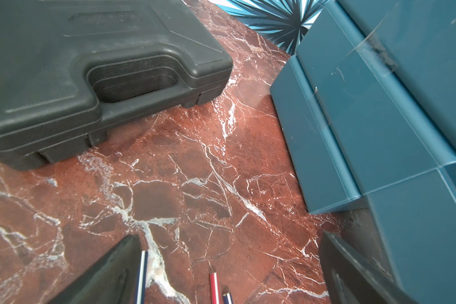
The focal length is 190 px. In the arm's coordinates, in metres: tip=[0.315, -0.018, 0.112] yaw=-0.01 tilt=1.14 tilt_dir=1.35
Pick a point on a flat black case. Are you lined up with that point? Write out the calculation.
Flat black case: at (61, 53)
Going straight down, the gripper lands at: (183, 258)
Gap right in the picture ~ -0.133 m
Gap up in the picture ~ 0.129 m
Picture right, in the arm's axes = (cos(yaw), sin(yaw)) = (cos(-0.01), sin(-0.01)) = (1.000, -0.010)
Picture up, in the arm's axes = (-sin(yaw), cos(yaw)) = (0.010, 1.000)
Move = gap right * picture right + gap up * picture up = -0.133 * (1.000, -0.010) + 0.129 * (0.010, 1.000) = (-0.132, 0.130) m
Goal = tip + move = (0.315, -0.018) + (-0.132, 0.130) = (0.183, 0.112) m
Length of the move = sqrt((-0.132)**2 + 0.130**2) = 0.185 m
Lined up (within 0.02 m)? 0.185 >= 0.02, so no
